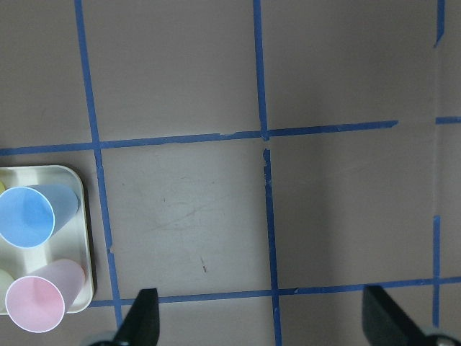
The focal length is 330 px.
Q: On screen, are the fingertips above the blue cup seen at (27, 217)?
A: no
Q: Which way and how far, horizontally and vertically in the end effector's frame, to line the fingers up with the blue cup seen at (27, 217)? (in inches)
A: 11.4 inches to the left, 1.3 inches down
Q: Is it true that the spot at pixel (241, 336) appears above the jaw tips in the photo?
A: no
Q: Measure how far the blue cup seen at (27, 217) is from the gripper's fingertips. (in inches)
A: 16.0 inches
